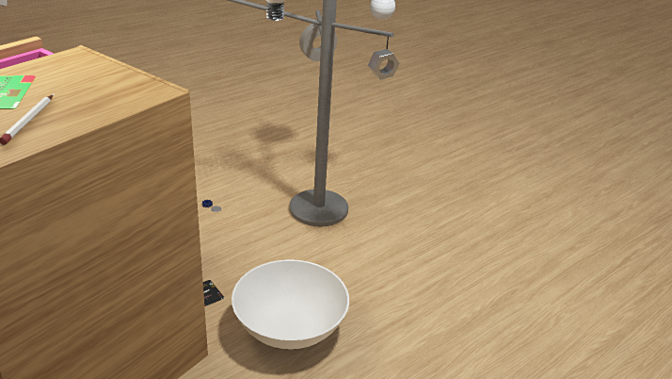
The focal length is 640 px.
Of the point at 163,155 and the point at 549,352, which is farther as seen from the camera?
the point at 549,352

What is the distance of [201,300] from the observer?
86.7 centimetres

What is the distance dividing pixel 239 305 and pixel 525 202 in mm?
665

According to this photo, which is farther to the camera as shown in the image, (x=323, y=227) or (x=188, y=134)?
(x=323, y=227)

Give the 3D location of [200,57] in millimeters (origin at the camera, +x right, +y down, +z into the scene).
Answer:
(-405, -390, 1892)

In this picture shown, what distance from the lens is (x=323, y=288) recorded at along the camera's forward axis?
3.337 feet

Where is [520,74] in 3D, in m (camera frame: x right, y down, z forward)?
(0.551, -0.344, 1.923)

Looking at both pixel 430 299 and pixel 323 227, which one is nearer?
pixel 430 299

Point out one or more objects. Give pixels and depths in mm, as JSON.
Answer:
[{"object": "bowl", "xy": [290, 303], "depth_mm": 1022}, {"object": "ball", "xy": [382, 6], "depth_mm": 1063}, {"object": "pencil", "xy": [24, 120], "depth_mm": 616}]

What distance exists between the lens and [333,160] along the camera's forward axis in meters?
1.43

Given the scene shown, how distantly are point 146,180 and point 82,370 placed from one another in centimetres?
23.3

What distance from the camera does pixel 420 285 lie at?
1088 millimetres

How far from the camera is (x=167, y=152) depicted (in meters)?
0.71

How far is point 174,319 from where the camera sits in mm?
833

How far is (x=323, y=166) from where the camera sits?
119.3 cm

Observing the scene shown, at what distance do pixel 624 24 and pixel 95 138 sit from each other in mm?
2273

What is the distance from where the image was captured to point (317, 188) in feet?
4.00

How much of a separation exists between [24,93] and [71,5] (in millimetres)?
1767
